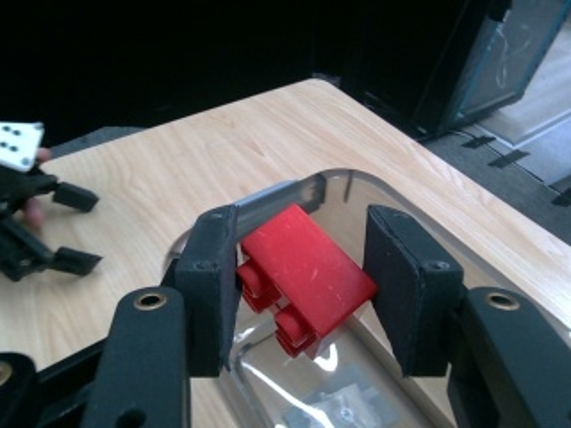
* **point-to-point distance the red brick seen at x=304, y=270–the spot at x=304, y=371:** 237 mm
* **camera range gap the spot at x=539, y=98 over the red brick seen at x=304, y=270:** 1824 mm
* **more distant of the spot at x=304, y=371 / the spot at x=507, y=163:** the spot at x=507, y=163
* **distance camera to the spot at x=222, y=166:** 469 mm
* **straight-line distance the spot at x=539, y=98 to the spot at x=222, y=166:** 2019 mm
* **the spot at x=545, y=157 depth estimate:** 1594 mm
